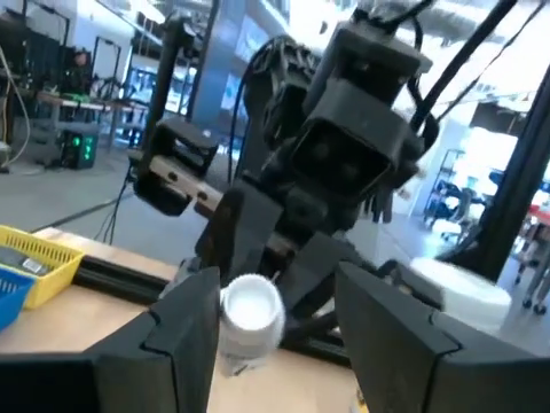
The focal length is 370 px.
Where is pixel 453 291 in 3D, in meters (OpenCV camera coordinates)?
(0.177, 0.086, 0.387)

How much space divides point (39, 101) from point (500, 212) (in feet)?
16.53

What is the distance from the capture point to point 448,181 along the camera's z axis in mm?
4873

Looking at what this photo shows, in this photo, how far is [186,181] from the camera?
0.20 meters

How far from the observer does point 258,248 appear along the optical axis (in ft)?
0.58

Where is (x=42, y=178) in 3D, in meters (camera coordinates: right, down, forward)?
(-2.539, -0.308, 3.827)

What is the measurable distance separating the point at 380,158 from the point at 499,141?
209.10 inches

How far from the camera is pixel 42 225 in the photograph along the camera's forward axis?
2.71 meters

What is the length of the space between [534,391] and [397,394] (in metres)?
0.03

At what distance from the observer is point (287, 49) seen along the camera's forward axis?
17.53 inches

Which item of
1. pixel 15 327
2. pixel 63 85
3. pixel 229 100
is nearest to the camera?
pixel 15 327

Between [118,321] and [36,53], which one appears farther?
[36,53]

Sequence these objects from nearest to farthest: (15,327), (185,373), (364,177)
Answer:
(185,373) → (364,177) → (15,327)

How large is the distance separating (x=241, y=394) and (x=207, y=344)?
415 millimetres

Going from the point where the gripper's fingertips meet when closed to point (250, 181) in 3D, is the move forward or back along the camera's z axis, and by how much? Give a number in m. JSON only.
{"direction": "forward", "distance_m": 0.088}

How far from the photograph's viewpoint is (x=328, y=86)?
221mm

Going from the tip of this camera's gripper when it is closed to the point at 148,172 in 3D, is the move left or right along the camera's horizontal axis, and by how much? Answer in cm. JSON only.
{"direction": "left", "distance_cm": 7.4}

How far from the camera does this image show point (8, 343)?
0.40 metres

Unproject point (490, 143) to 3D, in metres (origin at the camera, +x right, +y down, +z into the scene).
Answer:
(2.613, -0.760, 4.756)

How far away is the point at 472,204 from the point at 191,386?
5.41 m

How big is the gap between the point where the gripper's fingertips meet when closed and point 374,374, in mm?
38

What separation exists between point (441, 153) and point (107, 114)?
14.842 feet

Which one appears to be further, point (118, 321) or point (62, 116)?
point (62, 116)

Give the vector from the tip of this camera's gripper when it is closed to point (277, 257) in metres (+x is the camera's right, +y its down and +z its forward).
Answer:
(0.001, 0.008, 0.100)

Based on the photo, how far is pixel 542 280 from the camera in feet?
13.38

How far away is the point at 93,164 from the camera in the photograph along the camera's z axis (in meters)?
4.81

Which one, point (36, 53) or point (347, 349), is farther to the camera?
point (36, 53)
